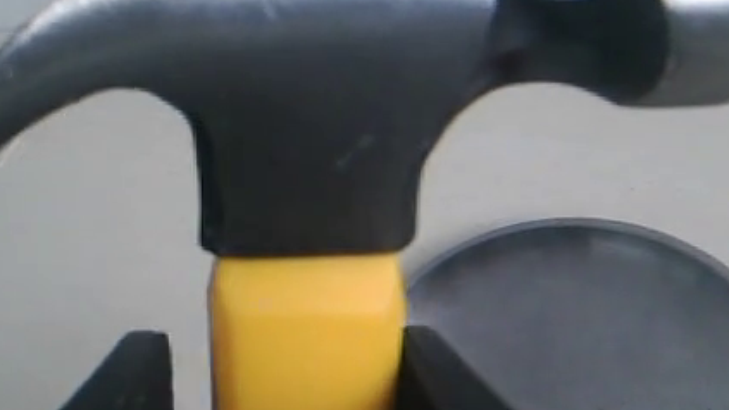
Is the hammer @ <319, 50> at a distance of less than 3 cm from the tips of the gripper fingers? no
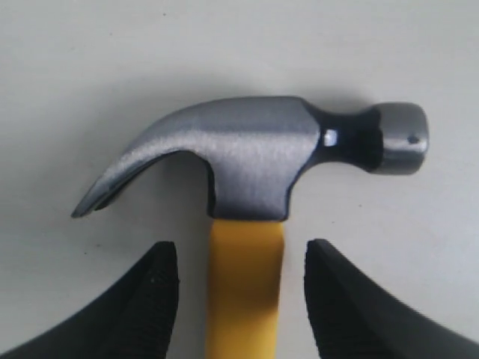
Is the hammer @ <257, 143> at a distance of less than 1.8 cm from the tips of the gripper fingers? no
